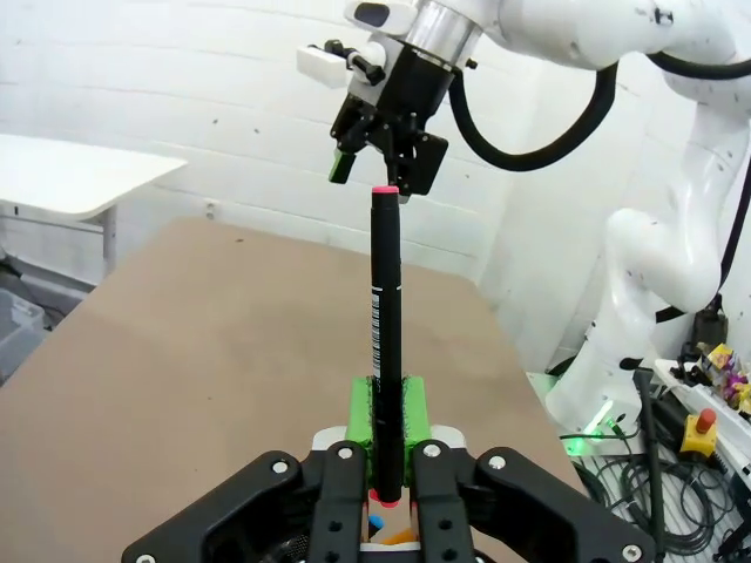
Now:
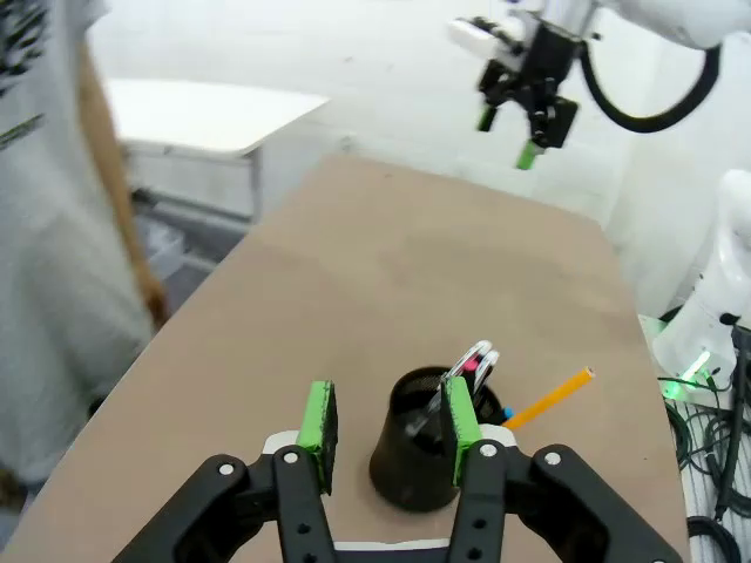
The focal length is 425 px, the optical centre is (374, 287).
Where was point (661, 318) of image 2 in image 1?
[550, 373]
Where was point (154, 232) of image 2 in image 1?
[15, 306]
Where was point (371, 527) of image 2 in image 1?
out of view
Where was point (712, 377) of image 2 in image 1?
[618, 424]
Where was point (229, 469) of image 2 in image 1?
on the gripper
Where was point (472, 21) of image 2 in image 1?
[325, 48]
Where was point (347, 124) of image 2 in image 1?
[211, 192]
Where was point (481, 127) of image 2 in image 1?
[335, 177]
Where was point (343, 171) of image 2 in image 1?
[192, 235]
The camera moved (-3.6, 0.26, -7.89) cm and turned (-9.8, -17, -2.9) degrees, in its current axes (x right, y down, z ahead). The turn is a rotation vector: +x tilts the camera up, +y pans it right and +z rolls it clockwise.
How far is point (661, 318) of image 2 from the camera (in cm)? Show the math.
Same point in image 1: (550, 373)
Lens distortion: too large to triangulate
Depth by eye: about 80.4 cm
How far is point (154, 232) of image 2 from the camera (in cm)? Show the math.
Same point in image 1: (15, 306)
Lens distortion: too large to triangulate
Depth by eye: about 187.3 cm
